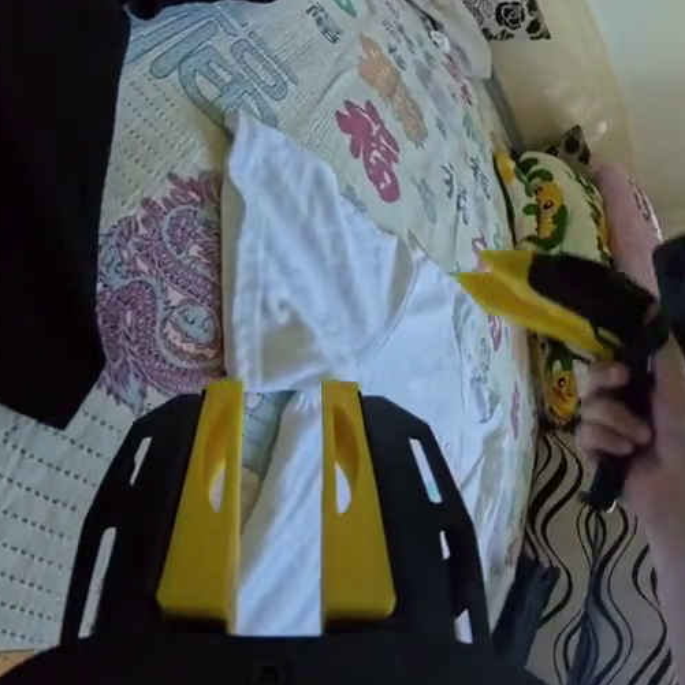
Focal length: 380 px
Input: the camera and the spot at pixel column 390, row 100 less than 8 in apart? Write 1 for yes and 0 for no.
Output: 0
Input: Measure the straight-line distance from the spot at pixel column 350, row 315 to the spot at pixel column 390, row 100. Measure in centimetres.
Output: 35.6
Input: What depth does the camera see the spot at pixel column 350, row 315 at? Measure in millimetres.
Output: 307
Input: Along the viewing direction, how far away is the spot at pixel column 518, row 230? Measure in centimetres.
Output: 106.1
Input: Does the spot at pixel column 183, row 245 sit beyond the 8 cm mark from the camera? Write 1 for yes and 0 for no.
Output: 1
